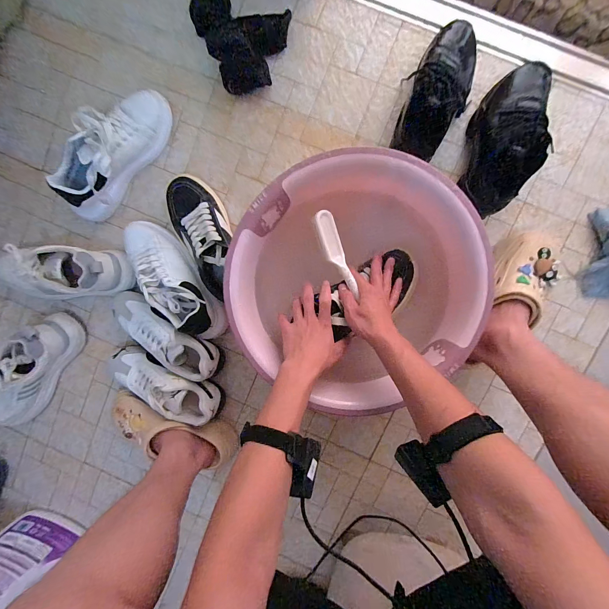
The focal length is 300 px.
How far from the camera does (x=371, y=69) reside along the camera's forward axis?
60.1 centimetres

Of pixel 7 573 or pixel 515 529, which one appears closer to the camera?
pixel 515 529

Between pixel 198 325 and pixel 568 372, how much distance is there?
57.0 centimetres

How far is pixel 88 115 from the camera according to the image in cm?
53.5

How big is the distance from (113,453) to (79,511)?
18.7 cm

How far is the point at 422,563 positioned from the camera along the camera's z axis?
1.757 feet

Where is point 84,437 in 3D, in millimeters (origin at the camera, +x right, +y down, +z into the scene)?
(-529, 320, 689)

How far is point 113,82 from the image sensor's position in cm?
62.4

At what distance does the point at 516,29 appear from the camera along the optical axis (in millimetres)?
589

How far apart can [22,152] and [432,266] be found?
87.3cm

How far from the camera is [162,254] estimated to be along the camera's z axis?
58.0 centimetres

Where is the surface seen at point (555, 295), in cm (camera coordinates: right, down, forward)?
(49.9, -1.5, 61.5)

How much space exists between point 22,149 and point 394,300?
0.834 metres

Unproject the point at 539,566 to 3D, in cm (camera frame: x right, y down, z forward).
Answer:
(17.2, 19.2, 21.7)

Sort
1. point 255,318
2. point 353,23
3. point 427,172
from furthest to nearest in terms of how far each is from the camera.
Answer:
point 353,23 > point 255,318 > point 427,172

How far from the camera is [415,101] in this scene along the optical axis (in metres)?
0.509

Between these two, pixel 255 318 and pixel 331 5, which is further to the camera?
pixel 331 5

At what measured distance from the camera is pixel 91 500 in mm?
694

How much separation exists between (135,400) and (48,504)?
42.5cm

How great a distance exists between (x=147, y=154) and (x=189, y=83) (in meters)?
0.174

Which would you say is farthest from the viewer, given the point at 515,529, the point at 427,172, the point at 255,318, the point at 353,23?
the point at 353,23

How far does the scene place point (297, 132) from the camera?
61.8cm
